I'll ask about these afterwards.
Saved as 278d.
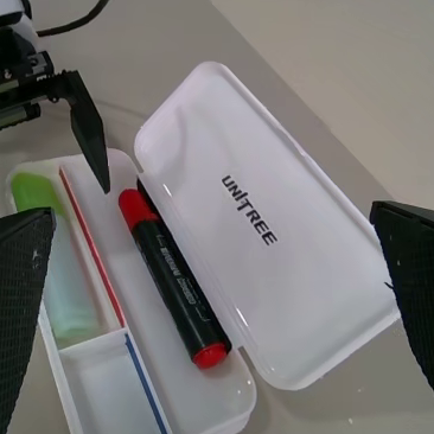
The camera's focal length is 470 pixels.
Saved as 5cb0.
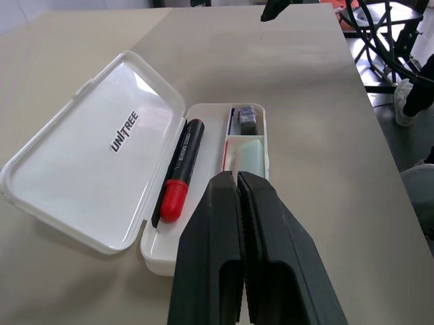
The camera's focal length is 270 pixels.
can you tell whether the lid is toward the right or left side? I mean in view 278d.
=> Right.
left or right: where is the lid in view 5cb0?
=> Left.
